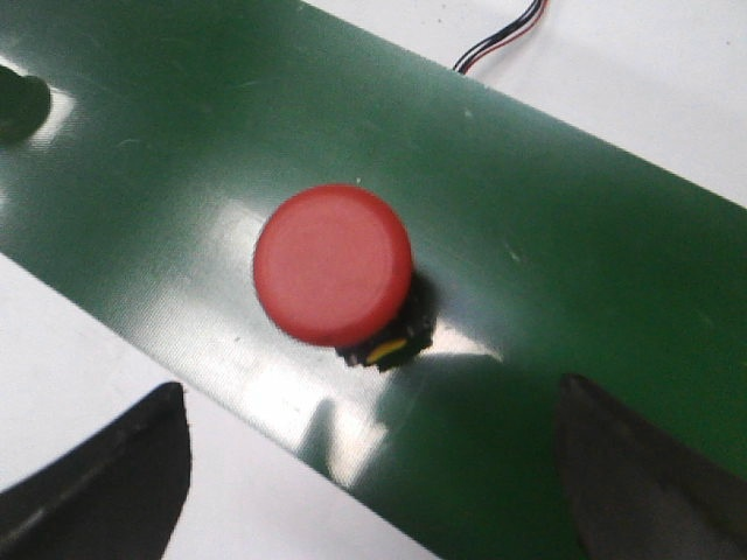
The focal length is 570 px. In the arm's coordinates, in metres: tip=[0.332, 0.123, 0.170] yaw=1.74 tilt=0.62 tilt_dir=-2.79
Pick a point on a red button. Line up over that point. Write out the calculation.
Red button: at (333, 259)
Where the gripper would land: (413, 420)
Error right in the image ≈ -0.009 m
Error up in the image ≈ 0.034 m
Image right, in the arm's axes = (cos(yaw), sin(yaw)) = (cos(1.74), sin(1.74)) = (-0.168, 0.986)
Image up, in the arm's axes = (-sin(yaw), cos(yaw)) = (-0.986, -0.168)
Move = error right * image right + error up * image up = -0.009 * (-0.168, 0.986) + 0.034 * (-0.986, -0.168) = (-0.032, -0.015) m
New position = tip + move = (0.332, 0.123) + (-0.032, -0.015) = (0.300, 0.108) m
Length of the move = sqrt((-0.032)^2 + (-0.015)^2) = 0.035 m
Lined up to begin with (within 0.02 m)? 0.035 >= 0.02, so no
